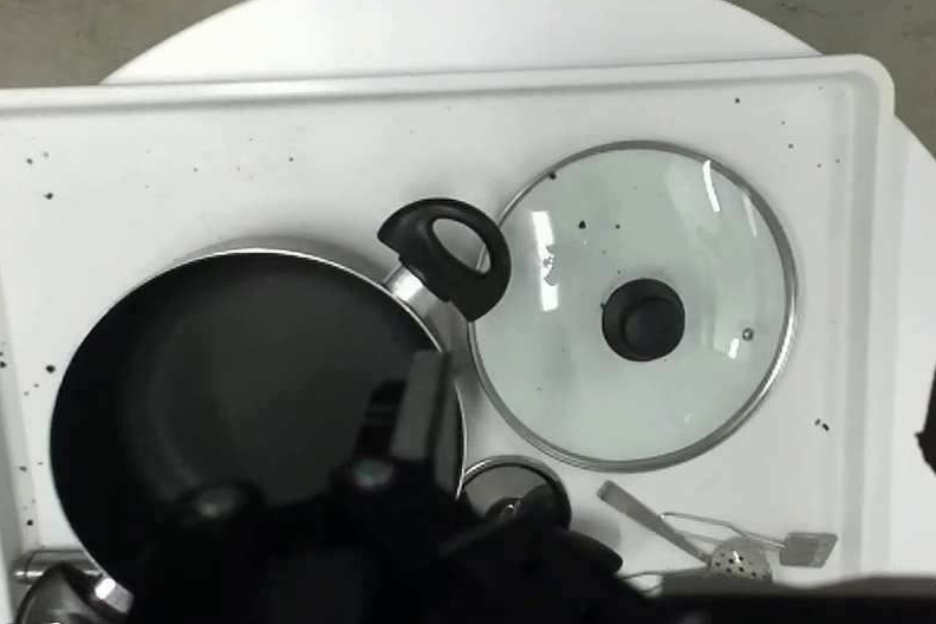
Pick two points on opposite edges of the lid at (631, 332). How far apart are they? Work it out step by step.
Physical span ≈ 25.0 cm
Endpoints: (596, 468), (681, 147)
Span in pixels = √((681 − 596)² + (468 − 147)²) = 332 px
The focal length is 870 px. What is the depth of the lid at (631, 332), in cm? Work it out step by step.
Depth = focal length × physical span / span in pixels = 870 × 25.0 / 332 = 65.5 cm
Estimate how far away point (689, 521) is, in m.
0.687
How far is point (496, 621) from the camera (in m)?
0.087
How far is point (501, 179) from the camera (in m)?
0.628
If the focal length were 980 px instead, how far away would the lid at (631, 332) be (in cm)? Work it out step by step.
Depth = focal length × physical span / span in pixels = 980 × 25.0 / 332 = 73.8 cm
